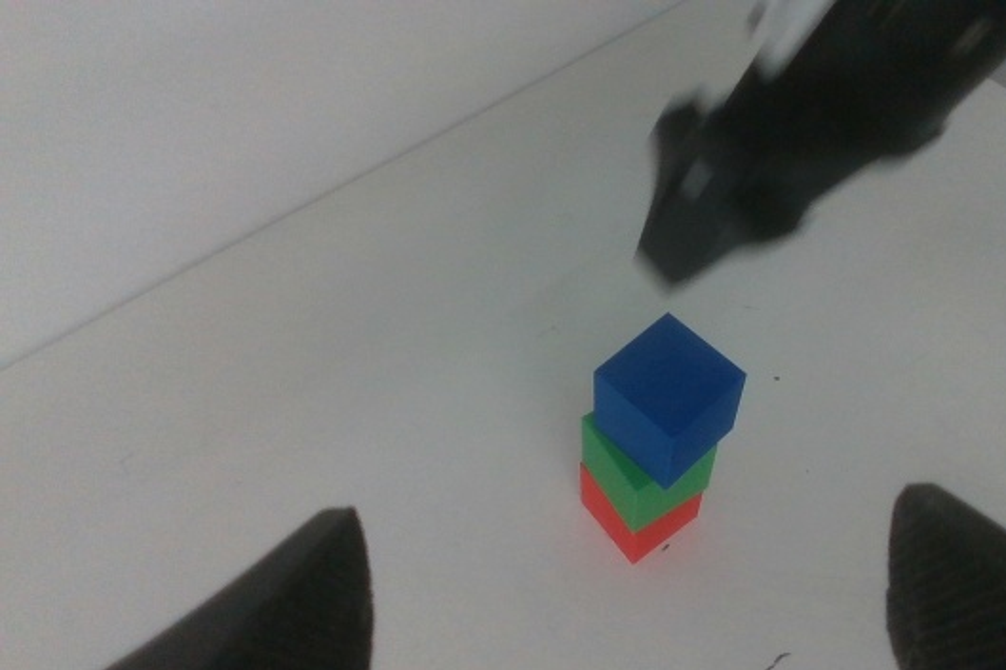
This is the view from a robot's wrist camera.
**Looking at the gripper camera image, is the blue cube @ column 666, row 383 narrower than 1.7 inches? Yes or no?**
no

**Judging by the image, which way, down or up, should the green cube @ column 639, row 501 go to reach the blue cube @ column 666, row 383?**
up

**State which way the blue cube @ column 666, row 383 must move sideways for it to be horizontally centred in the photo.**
left

